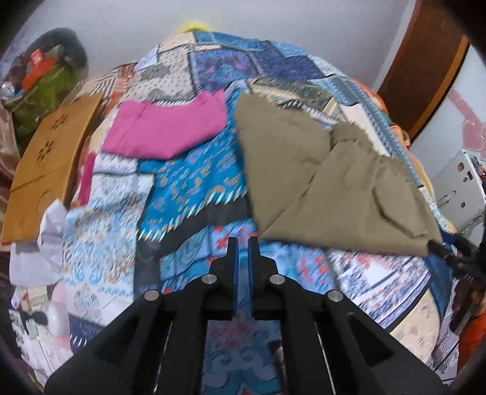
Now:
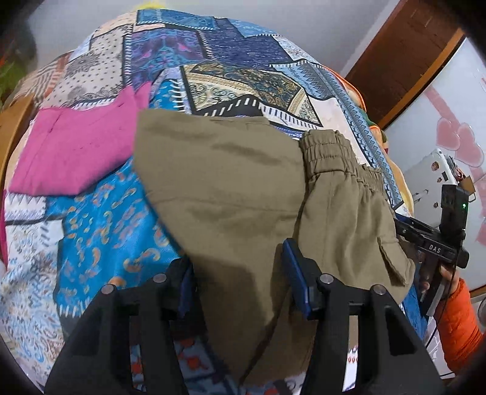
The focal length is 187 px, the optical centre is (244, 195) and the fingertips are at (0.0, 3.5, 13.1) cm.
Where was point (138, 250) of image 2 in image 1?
[229, 182]
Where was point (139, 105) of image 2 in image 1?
[220, 103]
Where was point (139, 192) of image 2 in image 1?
[232, 149]
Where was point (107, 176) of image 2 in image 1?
[197, 147]
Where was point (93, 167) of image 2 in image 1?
[187, 139]
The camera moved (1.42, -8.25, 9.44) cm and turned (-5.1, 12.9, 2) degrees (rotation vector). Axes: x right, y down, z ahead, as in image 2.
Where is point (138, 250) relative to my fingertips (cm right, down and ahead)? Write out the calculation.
Match in image 1: (229, 182)
Lens distortion: too large to triangulate
Depth ≈ 11.1 cm
Right of the camera ≈ -7.3 cm
Down from the camera ≈ 3.8 cm
From the fingertips = (right, down, depth) - fingertips = (-7.3, 3.8, 11.1) - (0.0, 3.5, 13.1) = (-7.3, 0.3, -2.0) cm
Between the fingers? no
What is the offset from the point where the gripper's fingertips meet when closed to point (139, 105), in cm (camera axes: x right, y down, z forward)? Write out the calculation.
Match in image 1: (220, 103)
Lens distortion: too large to triangulate
Depth ≈ 19.9 cm
Right of the camera ≈ -13.9 cm
Down from the camera ≈ -12.0 cm
From the fingertips = (right, down, depth) - fingertips = (-13.9, -12.0, 19.9) - (0.0, 3.5, 13.1) = (-13.9, -15.5, 6.8) cm
Between the fingers? no
